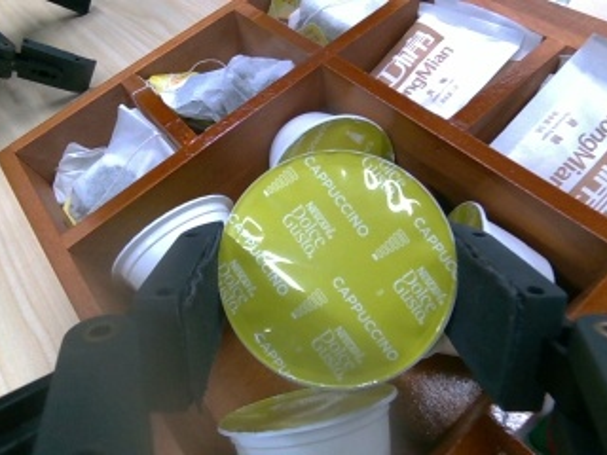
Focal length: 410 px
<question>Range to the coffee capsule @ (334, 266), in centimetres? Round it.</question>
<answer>Roughly 8 cm</answer>
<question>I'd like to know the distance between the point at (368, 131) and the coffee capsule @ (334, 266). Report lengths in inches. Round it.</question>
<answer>Roughly 3 in</answer>
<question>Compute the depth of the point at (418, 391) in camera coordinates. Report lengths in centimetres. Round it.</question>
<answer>Roughly 15 cm</answer>
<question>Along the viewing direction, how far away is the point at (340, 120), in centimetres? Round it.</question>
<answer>Roughly 15 cm</answer>
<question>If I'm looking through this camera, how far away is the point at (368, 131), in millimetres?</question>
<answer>Roughly 157 mm</answer>
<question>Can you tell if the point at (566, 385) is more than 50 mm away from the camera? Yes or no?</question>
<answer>Yes</answer>
